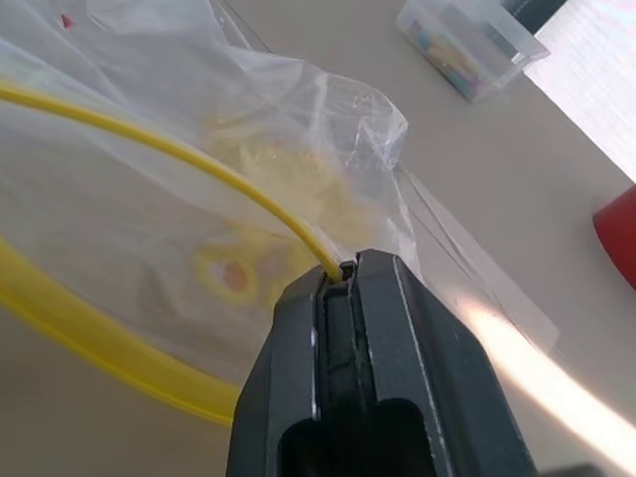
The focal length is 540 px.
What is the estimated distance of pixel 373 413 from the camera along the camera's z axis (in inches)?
2.44

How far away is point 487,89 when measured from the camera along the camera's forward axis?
452 mm

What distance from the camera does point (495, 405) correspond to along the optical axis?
0.061m

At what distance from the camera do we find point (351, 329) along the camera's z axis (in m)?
0.073

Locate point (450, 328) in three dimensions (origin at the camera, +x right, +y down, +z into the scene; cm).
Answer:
(1.7, 1.2, 6.9)

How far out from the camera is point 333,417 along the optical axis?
2.55 inches

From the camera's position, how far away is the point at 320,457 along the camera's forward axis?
64 mm

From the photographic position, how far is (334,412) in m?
0.065

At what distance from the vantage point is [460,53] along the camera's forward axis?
0.442m

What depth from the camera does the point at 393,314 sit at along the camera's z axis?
70 millimetres

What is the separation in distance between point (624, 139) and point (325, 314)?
776 millimetres

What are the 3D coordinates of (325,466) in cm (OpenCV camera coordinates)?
(0.1, 2.7, 6.4)

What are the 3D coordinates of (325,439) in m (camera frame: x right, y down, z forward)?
(0.001, 0.024, 0.064)
